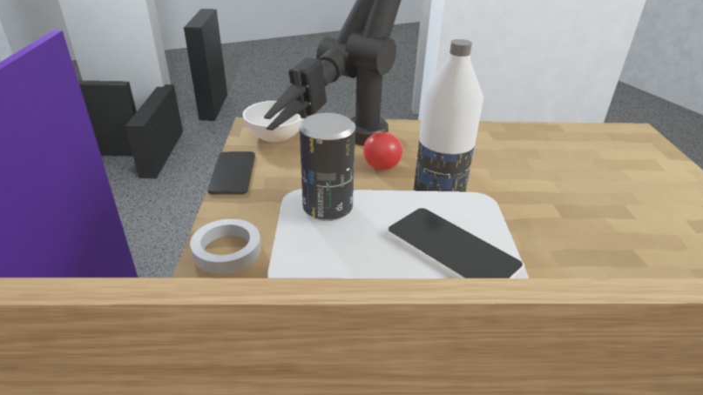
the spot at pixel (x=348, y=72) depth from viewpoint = 102.8 centimeters
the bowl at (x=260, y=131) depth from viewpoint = 104.4 centimeters
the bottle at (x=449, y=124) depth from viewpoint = 72.4 centimeters
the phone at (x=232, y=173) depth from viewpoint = 96.5 centimeters
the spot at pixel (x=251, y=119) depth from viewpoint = 111.3 centimeters
